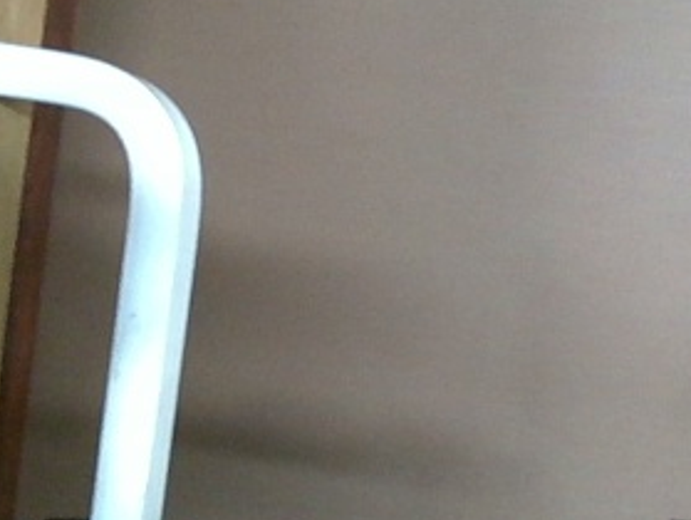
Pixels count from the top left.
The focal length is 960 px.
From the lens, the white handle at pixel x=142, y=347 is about 13.7 cm away.
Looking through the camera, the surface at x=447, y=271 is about 28.0 cm away.
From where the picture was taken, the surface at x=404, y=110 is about 27.9 cm away.
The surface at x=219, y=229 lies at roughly 29.1 cm from the camera.
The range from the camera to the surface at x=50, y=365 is 30.3 cm.
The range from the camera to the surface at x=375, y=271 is 28.4 cm.
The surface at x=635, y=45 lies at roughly 26.7 cm from the camera.
